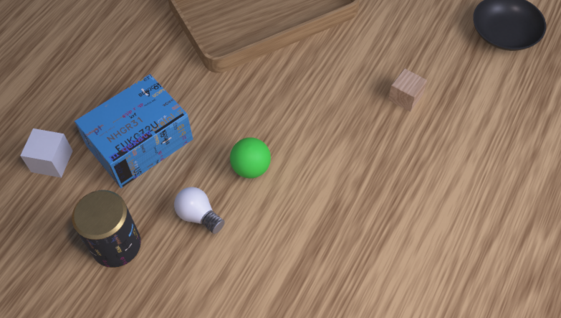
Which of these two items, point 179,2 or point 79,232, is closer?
point 79,232

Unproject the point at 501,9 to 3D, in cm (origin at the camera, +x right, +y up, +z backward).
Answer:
(40.3, 27.1, -120.8)

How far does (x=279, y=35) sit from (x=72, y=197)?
43.8cm

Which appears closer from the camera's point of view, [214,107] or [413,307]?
[413,307]

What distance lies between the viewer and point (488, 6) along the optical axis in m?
1.20

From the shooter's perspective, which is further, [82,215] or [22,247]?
[22,247]

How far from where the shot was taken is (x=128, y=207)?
102.1 centimetres

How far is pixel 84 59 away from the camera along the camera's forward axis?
1171 mm

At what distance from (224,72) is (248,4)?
0.16m

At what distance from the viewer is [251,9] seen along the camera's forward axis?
1223mm

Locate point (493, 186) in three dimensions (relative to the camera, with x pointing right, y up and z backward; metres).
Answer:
(0.332, -0.042, -1.035)

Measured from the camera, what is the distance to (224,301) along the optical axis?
0.94m

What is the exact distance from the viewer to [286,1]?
1234 millimetres

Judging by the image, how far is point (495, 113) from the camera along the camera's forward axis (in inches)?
43.47

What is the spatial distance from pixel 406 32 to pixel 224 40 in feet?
1.08

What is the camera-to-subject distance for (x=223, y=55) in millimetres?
1169

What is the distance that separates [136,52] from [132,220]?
14.66 inches
